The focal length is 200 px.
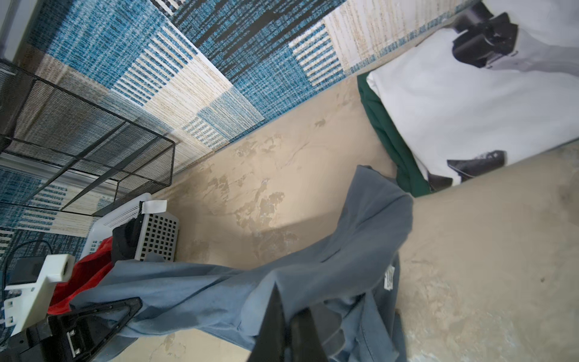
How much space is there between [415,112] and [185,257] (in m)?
0.54

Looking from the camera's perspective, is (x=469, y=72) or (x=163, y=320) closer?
(x=469, y=72)

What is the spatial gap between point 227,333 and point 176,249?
0.27 m

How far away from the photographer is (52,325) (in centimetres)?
22.8

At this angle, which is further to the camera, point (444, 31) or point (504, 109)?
point (444, 31)

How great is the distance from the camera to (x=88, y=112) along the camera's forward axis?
467mm

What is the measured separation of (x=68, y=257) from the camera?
27.8cm

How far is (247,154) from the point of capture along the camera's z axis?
501 mm

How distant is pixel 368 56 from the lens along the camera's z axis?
40.4cm

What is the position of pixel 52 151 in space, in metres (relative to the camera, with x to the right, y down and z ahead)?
(-0.630, -0.070, 0.547)

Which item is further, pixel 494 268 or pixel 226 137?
pixel 226 137

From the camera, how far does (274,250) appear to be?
36.6 cm

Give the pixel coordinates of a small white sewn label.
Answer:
(389, 278)

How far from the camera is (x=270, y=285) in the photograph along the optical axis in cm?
11.1

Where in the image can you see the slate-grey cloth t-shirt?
[312,272]

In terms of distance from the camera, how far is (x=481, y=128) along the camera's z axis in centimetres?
22.0

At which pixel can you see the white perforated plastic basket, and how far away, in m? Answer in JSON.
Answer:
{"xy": [160, 228], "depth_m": 0.483}

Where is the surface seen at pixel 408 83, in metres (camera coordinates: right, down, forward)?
(0.167, -0.122, 0.278)

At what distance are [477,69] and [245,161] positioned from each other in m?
0.42

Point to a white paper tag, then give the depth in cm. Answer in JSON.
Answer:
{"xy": [154, 207], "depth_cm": 46.2}

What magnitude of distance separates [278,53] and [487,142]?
34.6 cm
